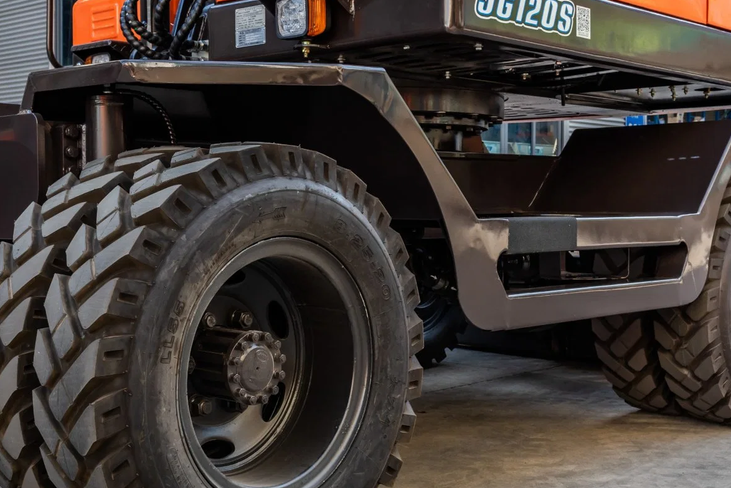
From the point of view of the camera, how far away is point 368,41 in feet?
11.2

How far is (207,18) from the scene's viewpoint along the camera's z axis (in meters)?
3.88

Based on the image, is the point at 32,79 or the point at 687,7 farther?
the point at 687,7

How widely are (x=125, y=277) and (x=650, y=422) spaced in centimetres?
347

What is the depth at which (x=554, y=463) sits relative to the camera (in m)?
4.27

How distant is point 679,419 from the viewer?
518cm

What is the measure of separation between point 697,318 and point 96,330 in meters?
3.26

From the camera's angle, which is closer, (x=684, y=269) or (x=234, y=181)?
(x=234, y=181)

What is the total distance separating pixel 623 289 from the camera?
4178 mm

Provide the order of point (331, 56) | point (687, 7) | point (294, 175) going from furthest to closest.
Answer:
point (687, 7), point (331, 56), point (294, 175)

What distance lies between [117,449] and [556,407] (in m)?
3.53

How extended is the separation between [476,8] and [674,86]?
2034 mm

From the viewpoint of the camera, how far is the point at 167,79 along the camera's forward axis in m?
2.62

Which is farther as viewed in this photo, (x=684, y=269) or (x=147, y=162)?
(x=684, y=269)

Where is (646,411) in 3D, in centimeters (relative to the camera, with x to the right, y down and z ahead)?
(144, 86, 535)

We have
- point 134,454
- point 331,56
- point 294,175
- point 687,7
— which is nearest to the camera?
point 134,454

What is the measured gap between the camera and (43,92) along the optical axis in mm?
2886

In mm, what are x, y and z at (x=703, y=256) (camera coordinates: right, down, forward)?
(1517, 56, 4709)

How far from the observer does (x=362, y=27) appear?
11.2 feet

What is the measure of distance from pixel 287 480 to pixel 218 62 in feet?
3.80

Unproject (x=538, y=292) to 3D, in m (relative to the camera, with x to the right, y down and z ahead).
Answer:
(0.62, 0.17, 3.74)

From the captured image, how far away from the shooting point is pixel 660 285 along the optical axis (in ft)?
14.4

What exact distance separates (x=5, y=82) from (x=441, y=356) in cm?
1193
